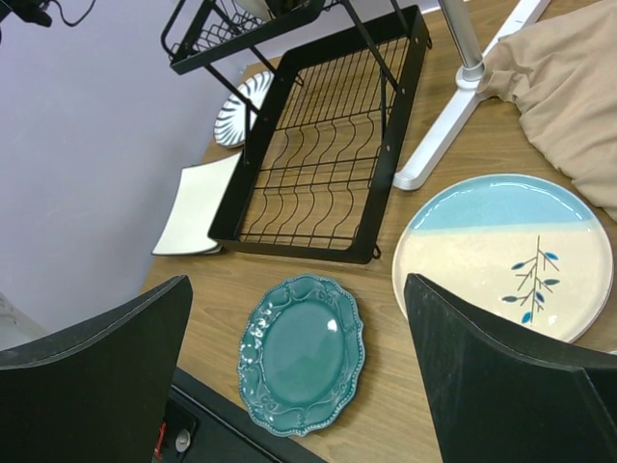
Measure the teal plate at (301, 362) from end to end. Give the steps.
Real span ≈ 20.0 cm
Edge pixels: (277, 435), (323, 278)
Apparent span = √((323 - 277)² + (435 - 278)²) = 164 px
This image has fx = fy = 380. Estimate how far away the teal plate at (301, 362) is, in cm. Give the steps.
Distance = focal length × real span / apparent span = 380 × 20.0 / 164 = 46.3 cm
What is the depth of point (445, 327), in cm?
10.3
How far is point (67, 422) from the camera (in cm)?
7.4
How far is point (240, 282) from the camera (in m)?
0.64
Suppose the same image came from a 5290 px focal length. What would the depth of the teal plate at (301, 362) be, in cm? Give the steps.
Distance = focal length × real span / apparent span = 5290 × 20.0 / 164 = 645.1 cm
